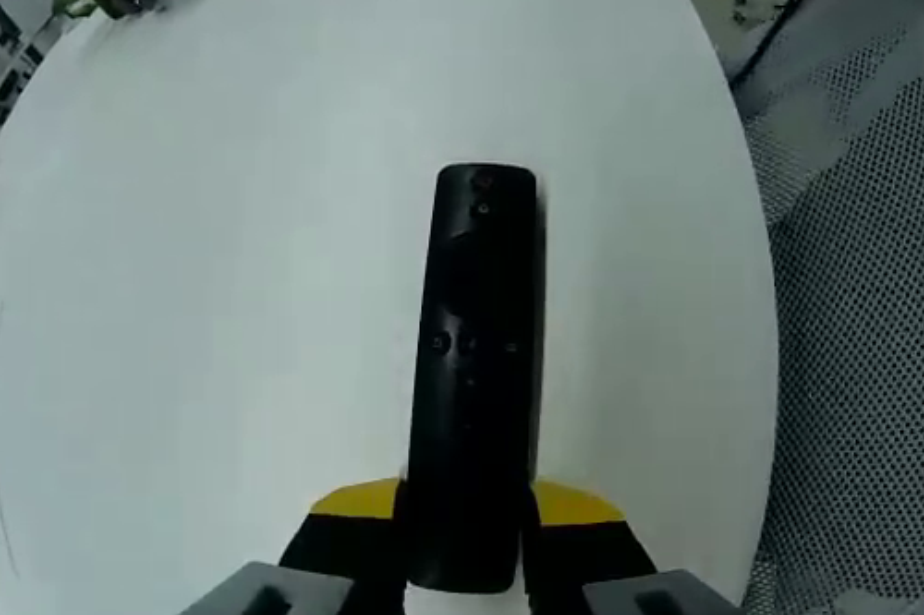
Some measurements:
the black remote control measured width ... 35 millimeters
